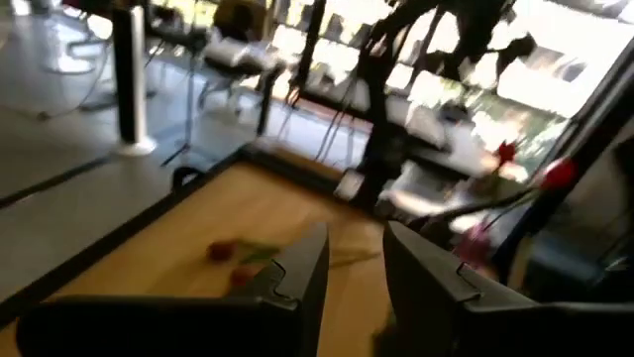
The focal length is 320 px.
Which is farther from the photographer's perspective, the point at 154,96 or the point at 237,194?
the point at 154,96

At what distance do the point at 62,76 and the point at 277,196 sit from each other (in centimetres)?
318.7

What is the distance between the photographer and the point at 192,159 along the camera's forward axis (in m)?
2.330

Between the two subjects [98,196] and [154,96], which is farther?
[154,96]

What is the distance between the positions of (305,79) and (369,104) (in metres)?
0.461

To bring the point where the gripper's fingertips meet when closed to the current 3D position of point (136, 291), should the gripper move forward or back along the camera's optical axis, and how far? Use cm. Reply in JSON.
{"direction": "forward", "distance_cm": 36.9}

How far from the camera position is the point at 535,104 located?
122.49 inches

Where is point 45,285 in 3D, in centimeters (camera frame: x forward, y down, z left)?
(43.7, 14.3, 37.9)

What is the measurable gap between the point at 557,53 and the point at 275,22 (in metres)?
2.725

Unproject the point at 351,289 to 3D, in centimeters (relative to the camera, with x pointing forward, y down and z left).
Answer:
(59.8, 20.0, -5.8)

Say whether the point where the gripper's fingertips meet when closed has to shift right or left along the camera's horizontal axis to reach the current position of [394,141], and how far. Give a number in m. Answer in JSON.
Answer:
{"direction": "right", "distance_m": 0.173}

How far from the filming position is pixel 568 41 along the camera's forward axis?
2837 millimetres

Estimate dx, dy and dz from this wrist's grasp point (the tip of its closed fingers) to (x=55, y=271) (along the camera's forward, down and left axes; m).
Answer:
(0.349, 0.110, 0.392)

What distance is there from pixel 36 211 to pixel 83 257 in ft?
4.967

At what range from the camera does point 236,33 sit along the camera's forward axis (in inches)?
85.61

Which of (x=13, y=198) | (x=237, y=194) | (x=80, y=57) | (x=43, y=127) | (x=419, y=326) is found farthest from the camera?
(x=80, y=57)

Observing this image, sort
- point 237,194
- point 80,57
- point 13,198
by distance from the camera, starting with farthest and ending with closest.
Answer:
point 80,57 → point 13,198 → point 237,194

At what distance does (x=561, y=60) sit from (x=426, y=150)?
2744mm

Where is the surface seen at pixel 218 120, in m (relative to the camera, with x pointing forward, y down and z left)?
(2.989, -0.571, 0.949)

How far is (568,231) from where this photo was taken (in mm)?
2844

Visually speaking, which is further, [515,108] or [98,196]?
[515,108]

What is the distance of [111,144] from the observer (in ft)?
7.269

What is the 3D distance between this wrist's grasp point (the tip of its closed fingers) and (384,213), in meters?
0.722

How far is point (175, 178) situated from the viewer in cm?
71.5

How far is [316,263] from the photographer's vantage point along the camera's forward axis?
0.075 meters

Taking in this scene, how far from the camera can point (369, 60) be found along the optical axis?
74.9 centimetres

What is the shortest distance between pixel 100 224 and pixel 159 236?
4.350 feet
